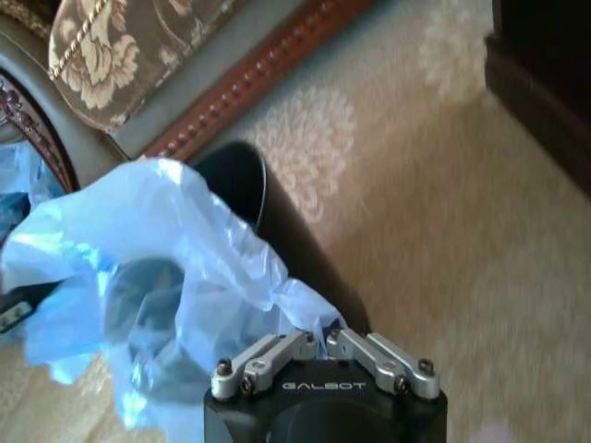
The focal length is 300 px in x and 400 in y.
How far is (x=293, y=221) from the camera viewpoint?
0.303m

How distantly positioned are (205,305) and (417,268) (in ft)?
1.093

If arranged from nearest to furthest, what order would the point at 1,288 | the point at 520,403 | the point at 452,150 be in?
the point at 1,288
the point at 520,403
the point at 452,150

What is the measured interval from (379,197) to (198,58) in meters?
0.535

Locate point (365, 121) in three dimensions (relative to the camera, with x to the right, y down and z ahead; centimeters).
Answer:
(14.7, -17.5, 66.2)

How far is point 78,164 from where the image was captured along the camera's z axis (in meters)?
0.872

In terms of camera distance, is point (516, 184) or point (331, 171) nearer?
point (516, 184)

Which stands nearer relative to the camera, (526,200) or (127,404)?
(127,404)

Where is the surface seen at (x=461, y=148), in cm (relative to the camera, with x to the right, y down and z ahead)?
(27.0, -9.8, 49.5)

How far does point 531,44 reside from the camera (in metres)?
0.410

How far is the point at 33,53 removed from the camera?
2.376 feet

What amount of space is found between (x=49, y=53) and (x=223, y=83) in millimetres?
393

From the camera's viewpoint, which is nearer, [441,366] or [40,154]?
[441,366]

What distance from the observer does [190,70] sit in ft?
2.538

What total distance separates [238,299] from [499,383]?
12.05 inches

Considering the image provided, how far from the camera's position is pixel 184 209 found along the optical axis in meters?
0.222

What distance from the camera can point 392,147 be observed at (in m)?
0.582

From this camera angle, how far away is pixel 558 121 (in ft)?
1.219

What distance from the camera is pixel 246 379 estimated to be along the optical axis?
123 mm

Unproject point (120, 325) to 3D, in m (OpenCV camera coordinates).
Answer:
(-0.156, 0.065, 0.262)

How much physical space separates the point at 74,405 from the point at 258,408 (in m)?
0.913

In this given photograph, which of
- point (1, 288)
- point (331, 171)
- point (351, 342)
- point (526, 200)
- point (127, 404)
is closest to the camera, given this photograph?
point (351, 342)

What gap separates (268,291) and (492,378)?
287 millimetres
